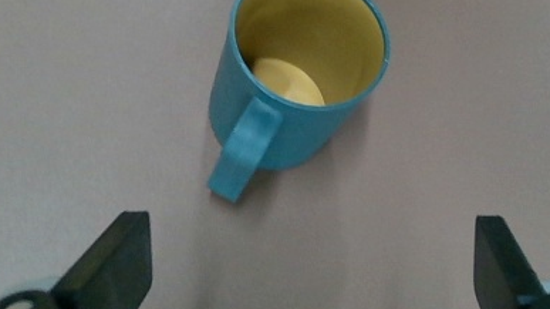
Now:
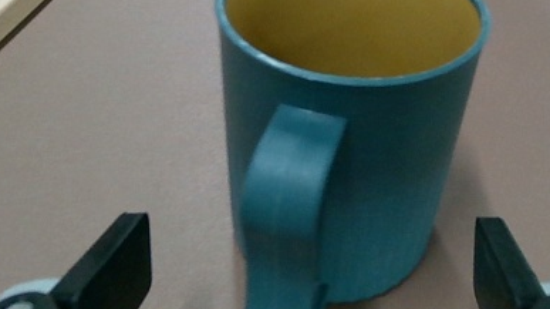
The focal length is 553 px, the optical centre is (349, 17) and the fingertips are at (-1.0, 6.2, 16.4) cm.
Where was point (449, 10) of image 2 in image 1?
[367, 43]
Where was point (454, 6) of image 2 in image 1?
[370, 41]
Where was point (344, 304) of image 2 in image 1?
[266, 170]
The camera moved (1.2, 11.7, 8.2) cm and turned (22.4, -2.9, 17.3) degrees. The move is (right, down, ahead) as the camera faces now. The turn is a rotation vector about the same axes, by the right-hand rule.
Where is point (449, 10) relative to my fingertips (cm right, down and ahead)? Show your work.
Match in image 1: (367, 43)
Lens distortion: small
With the camera's turn undone = (367, 43) rotated by (-22.4, 2.9, -17.3) degrees = (441, 261)
Shift in y = 261 - 10 = 251 px
Pixels from centre = 261 - 17 = 244 px
Depth = (focal length * move down - pixels from centre * move ahead) / shift = (553 * 11.7 - 244 * 8.2) / 251 = (6470.1 - 2000.8) / 251 = 4469.3 / 251 = 17.8 cm
Right of the camera = (x - centre x) * depth / focal length = (449 - 349) * 17.8 / 553 = 3.2 cm
Down from the camera = (y - centre y) * depth / focal length = (10 - 17) * 17.8 / 553 = -0.2 cm
Offset = (right, down, depth) - fingertips = (3.2, -0.2, 17.8) - (-1.0, 6.2, 16.4) = (4.2, -6.4, 1.4) cm
Between the fingers? no
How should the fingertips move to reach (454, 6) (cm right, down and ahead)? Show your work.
Match in image 1: (370, 41)
Lens distortion: small
With the camera's turn undone = (370, 41) rotated by (-22.4, 2.9, -17.3) degrees = (443, 257)
Shift in y = 257 - 6 = 251 px
Pixels from centre = 257 - 17 = 240 px
Depth = (focal length * move down - pixels from centre * move ahead) / shift = (553 * 11.7 - 240 * 8.2) / 251 = (6470.1 - 1968) / 251 = 4502.1 / 251 = 17.9 cm
Right of the camera = (x - centre x) * depth / focal length = (454 - 349) * 17.9 / 553 = 3.4 cm
Down from the camera = (y - centre y) * depth / focal length = (6 - 17) * 17.9 / 553 = -0.4 cm
Offset = (right, down, depth) - fingertips = (3.4, -0.4, 17.9) - (-1.0, 6.2, 16.4) = (4.4, -6.6, 1.5) cm
Between the fingers? no
